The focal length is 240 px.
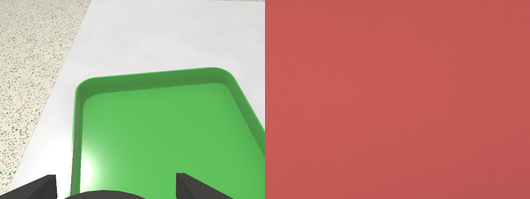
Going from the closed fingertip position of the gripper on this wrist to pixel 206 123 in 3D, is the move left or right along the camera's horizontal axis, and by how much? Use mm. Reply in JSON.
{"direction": "right", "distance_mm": 113}

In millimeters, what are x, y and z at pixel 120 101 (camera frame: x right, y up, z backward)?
(-19, -3, -360)

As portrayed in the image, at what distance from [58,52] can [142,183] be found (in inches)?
68.98

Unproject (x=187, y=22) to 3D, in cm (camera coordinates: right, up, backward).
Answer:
(11.9, 16.7, -51.0)

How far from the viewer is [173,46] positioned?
0.454 m

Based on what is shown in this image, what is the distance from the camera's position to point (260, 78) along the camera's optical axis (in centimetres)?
39.1

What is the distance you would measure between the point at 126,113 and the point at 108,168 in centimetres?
8.8

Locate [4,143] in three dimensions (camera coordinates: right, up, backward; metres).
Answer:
(-0.716, -0.242, -1.323)

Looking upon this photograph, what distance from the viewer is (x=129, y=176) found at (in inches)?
11.09

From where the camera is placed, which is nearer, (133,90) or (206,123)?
(206,123)

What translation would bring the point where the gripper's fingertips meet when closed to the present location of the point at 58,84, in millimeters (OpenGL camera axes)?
(-113, 74, -253)

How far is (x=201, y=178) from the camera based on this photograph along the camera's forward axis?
278mm

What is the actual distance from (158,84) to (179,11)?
24.7cm

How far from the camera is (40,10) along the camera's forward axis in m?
2.302

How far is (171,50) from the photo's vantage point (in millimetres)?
446

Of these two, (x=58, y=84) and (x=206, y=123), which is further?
(x=58, y=84)

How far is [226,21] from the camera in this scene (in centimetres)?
50.9

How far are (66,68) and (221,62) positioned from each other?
27.7 centimetres

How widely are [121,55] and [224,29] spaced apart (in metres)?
0.229

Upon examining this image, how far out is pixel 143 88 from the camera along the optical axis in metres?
0.377

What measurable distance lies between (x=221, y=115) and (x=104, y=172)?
0.183 metres

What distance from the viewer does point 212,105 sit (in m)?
0.351

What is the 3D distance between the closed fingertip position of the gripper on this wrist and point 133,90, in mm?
246
